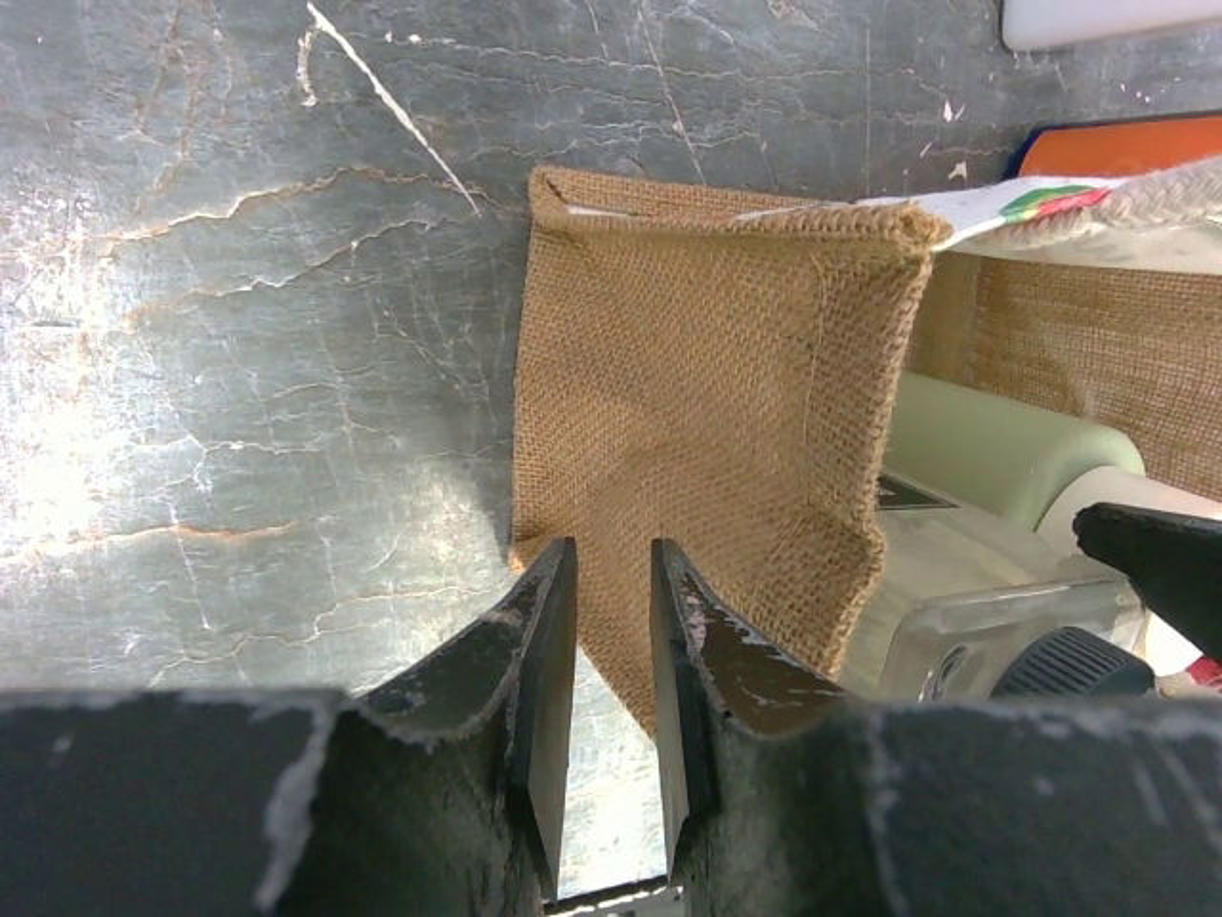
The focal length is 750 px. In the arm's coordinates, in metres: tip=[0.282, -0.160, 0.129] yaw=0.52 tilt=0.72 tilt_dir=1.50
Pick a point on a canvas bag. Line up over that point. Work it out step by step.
Canvas bag: pixel (707, 423)
Spot straight below the gripper: (459, 423)
Offset right in the image ≈ 0.033 m
Offset up in the image ≈ 0.018 m
Image right, in the arm's axes = (cos(yaw), sin(yaw)) = (cos(0.52), sin(0.52)) = (0.868, 0.497)
Image up, in the arm's axes = (-sin(yaw), cos(yaw)) = (-0.497, 0.868)
Move = offset right × image right + offset up × image up = 0.033 × (0.868, 0.497) + 0.018 × (-0.497, 0.868) = (0.020, 0.032) m
New position = tip + move = (0.282, -0.160) + (0.020, 0.032) = (0.302, -0.128) m
Distance to move = √(0.020² + 0.032²) = 0.038 m
Already lined up (within 0.02 m)? 0.038 ≥ 0.02, so no
